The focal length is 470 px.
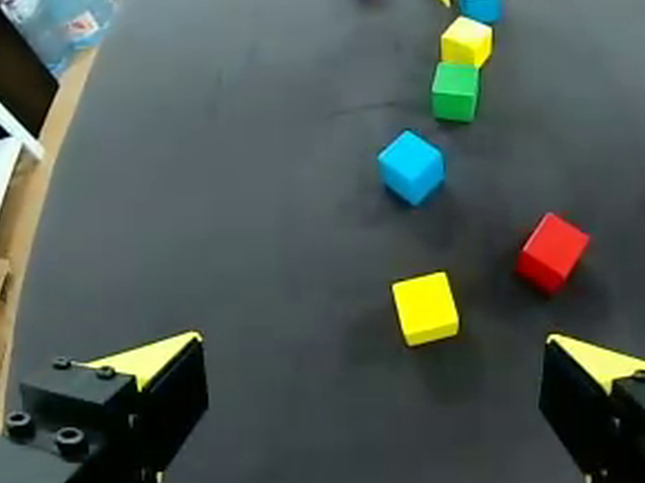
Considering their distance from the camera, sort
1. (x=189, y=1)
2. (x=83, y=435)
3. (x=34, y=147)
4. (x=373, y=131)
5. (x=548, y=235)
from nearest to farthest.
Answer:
(x=83, y=435), (x=548, y=235), (x=373, y=131), (x=189, y=1), (x=34, y=147)

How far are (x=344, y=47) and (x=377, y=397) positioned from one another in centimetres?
29.1

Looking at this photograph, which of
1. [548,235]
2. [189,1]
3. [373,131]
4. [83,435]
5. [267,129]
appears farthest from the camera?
[189,1]

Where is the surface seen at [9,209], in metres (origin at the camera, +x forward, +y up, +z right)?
(1.515, 0.074, -1.214)

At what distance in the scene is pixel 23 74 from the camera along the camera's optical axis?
5.145ft

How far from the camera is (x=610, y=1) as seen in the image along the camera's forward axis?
1.115 ft

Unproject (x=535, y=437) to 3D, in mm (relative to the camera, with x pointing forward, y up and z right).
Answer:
(225, -113, 113)

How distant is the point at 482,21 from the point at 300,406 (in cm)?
34.3

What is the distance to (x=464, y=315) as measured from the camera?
0.875 feet

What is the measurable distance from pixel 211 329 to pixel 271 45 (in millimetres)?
266

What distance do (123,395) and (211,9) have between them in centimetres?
48.6

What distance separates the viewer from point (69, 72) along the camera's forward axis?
1.820 metres

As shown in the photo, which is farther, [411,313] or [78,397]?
[411,313]

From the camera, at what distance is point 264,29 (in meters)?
0.426

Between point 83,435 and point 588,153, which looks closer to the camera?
point 83,435

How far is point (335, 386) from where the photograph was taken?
0.268 m

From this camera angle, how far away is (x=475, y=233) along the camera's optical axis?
286mm

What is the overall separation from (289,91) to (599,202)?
0.851 ft

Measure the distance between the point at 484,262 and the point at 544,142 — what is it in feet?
0.336

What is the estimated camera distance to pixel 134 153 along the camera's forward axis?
39.4 cm

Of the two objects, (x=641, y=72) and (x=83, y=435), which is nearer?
(x=83, y=435)

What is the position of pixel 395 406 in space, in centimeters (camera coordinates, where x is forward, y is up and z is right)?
(25.5, -9.6, 4.0)

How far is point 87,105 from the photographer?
1.471 ft
